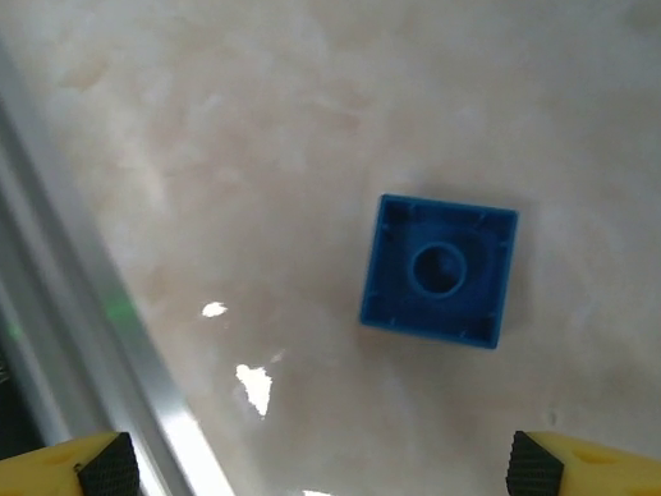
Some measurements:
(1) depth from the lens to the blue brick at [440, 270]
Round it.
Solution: approx. 12 centimeters
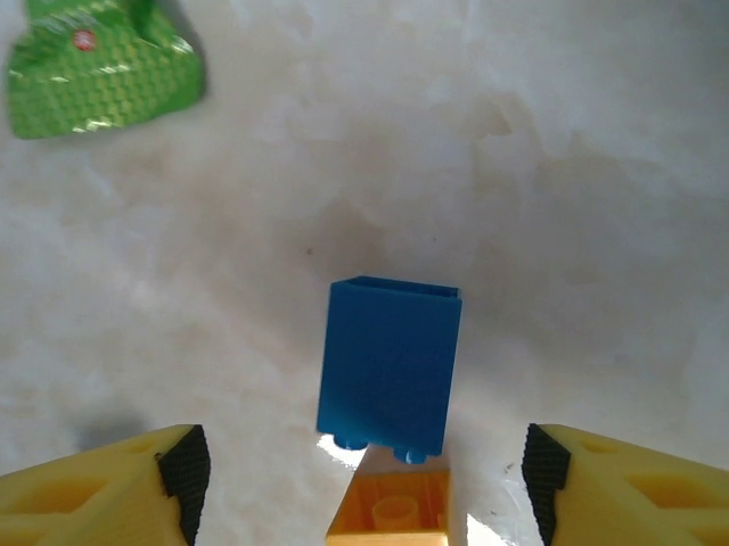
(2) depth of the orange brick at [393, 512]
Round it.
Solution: approx. 12 centimeters
